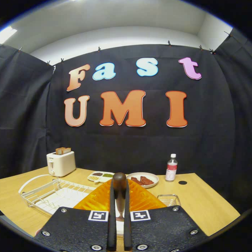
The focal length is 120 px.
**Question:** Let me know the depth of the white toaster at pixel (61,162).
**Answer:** about 0.568m

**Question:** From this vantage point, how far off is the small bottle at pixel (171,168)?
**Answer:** about 0.574m

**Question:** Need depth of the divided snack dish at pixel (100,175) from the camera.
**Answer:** about 0.637m

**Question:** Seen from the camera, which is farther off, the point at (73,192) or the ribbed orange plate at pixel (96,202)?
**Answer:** the point at (73,192)

